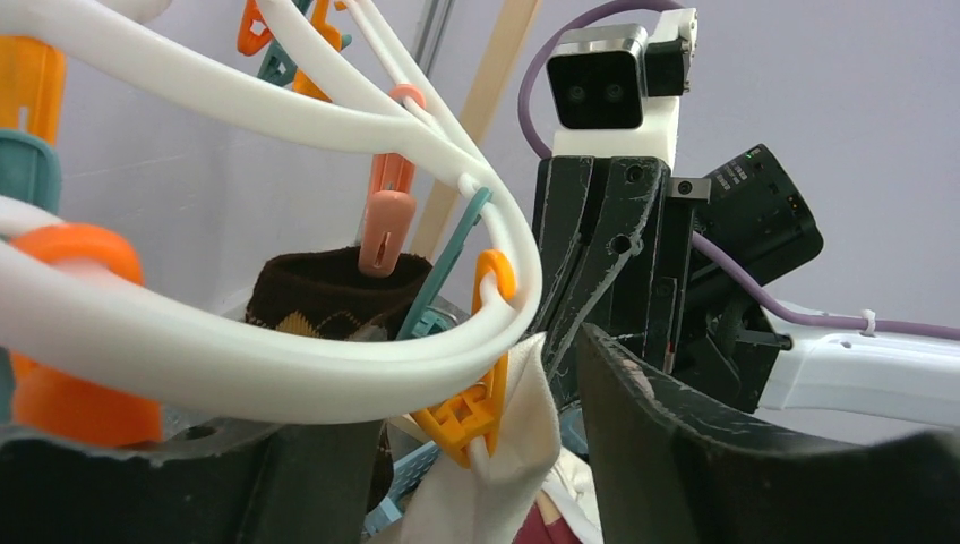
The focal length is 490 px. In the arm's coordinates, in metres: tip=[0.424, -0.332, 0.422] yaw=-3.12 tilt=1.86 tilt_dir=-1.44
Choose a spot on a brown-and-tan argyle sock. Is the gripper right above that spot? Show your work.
Brown-and-tan argyle sock: pixel (315, 299)
Where the gripper would land: (481, 334)
Gap right in the image ≈ -0.055 m
Gap up in the image ≈ 0.037 m
Image right, in the arm's axes = (cos(yaw), sin(yaw)) = (cos(-3.12), sin(-3.12)) = (-1.000, -0.022)
Image up, in the arm's axes = (-sin(yaw), cos(yaw)) = (0.022, -1.000)
Move = gap right * image right + gap up * image up = -0.055 * (-1.000, -0.022) + 0.037 * (0.022, -1.000) = (0.056, -0.036) m
New position = tip + move = (0.424, -0.332) + (0.056, -0.036) = (0.480, -0.368) m
Length of the move = sqrt(0.056^2 + (-0.036)^2) = 0.067 m
Lined up (within 0.02 m)? 0.067 >= 0.02, so no
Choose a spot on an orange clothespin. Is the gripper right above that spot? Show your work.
Orange clothespin: pixel (468, 408)
Where the gripper would land: (481, 334)
Gap right in the image ≈ 0.001 m
Gap up in the image ≈ -0.020 m
Image right, in the arm's axes = (cos(yaw), sin(yaw)) = (cos(-3.12), sin(-3.12)) = (-1.000, -0.022)
Image up, in the arm's axes = (-sin(yaw), cos(yaw)) = (0.022, -1.000)
Move = gap right * image right + gap up * image up = 0.001 * (-1.000, -0.022) + (-0.020) * (0.022, -1.000) = (-0.001, 0.020) m
New position = tip + move = (0.424, -0.332) + (-0.001, 0.020) = (0.423, -0.312) m
Length of the move = sqrt((-0.001)^2 + 0.020^2) = 0.02002 m
Lined up (within 0.02 m)? 0.02002 >= 0.02, so no
